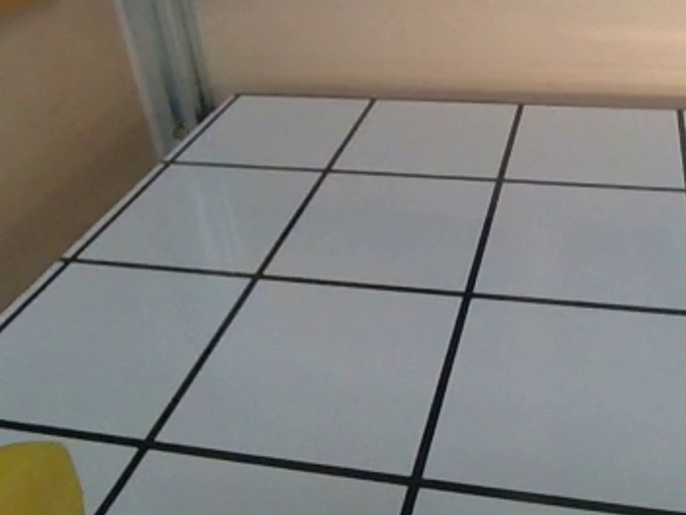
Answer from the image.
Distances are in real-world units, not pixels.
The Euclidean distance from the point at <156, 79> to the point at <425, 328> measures 32.1 centimetres.
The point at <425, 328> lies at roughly 32.3 centimetres from the camera.
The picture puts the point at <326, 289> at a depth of 35.4 centimetres.
